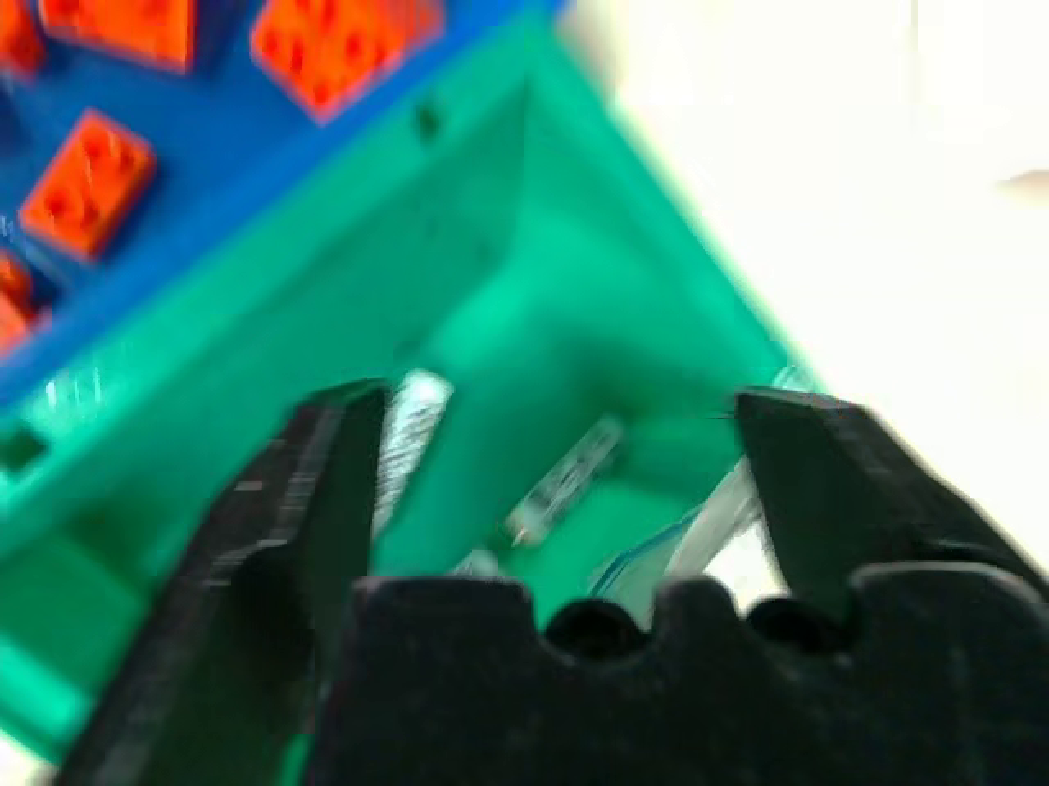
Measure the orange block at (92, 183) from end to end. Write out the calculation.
True size: about 3.8 cm
Edge pixels: (52, 243), (127, 131)
Size in pixels = sqrt((127 - 52)^2 + (243 - 131)^2) = 135 px
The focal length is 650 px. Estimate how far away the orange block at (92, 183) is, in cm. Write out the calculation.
Distance = focal length * true size / size in pixels = 650 * 3.8 / 135 = 18.3 cm
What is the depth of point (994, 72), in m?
0.210
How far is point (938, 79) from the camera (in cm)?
22.3
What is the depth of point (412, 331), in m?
0.196
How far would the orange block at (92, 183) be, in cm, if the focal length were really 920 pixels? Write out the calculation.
Distance = focal length * true size / size in pixels = 920 * 3.8 / 135 = 25.9 cm
